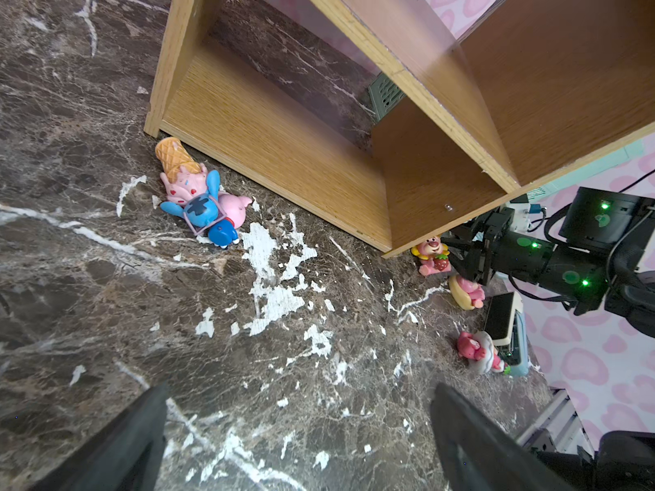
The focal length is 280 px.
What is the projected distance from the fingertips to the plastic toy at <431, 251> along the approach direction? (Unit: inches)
12.2 in

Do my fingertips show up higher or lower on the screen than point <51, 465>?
higher

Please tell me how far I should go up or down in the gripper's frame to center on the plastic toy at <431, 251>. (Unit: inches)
down by 4.4 in

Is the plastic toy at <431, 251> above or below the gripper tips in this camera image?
above

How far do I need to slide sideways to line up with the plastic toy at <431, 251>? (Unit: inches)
right by 7.9 in

